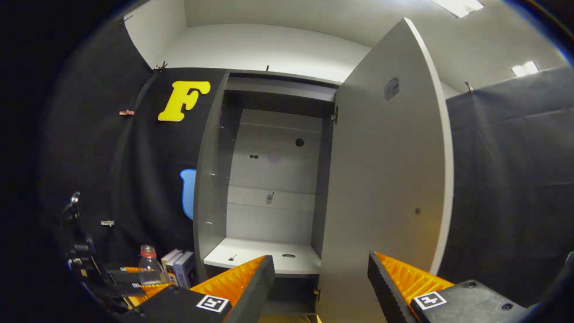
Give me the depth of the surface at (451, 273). It's roughly 54.7 cm from the lens.
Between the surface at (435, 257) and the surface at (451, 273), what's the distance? Just about 103.7 cm.
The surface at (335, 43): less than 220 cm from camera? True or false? true
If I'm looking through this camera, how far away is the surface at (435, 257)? Approximately 10.6 cm.
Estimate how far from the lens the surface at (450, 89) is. Roughly 171.4 cm.
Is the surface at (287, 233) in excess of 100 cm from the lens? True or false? false
